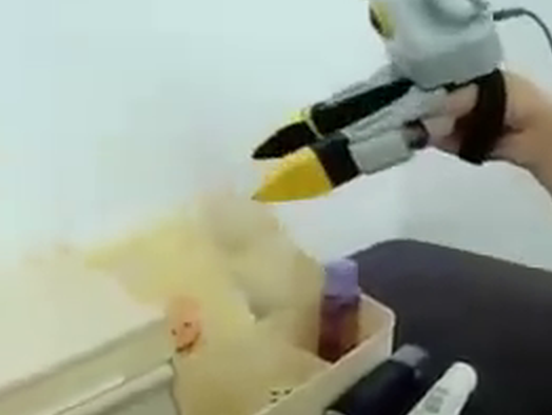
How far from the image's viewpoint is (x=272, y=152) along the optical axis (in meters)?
0.333

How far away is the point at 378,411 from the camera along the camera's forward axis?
1.001 feet

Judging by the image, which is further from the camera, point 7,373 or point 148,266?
point 148,266

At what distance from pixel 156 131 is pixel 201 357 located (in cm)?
23.4

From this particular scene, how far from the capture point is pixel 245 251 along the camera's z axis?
44.9 cm

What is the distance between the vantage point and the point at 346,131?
26.7cm

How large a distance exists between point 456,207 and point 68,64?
598 mm

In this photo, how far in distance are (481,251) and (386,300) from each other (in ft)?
0.830

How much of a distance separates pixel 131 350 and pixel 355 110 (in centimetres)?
22.1

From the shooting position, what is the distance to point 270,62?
52.9 centimetres

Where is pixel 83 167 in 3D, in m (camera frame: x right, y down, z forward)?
(-0.175, -0.043, 0.385)

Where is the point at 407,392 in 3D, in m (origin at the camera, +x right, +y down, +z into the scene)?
(0.110, 0.148, 0.332)

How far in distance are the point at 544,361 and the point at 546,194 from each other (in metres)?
0.306

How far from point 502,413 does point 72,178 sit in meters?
0.428

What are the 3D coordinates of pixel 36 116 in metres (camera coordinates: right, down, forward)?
(-0.205, -0.088, 0.347)

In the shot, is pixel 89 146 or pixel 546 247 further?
pixel 546 247

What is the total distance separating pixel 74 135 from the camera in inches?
14.76

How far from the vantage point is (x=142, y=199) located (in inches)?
17.02

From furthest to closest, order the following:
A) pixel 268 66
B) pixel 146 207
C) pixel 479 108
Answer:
pixel 268 66 > pixel 146 207 > pixel 479 108

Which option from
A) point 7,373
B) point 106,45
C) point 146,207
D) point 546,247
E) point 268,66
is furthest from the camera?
point 546,247

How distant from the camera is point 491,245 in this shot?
26.21 inches

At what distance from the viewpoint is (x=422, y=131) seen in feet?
0.836

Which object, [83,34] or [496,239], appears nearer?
[83,34]
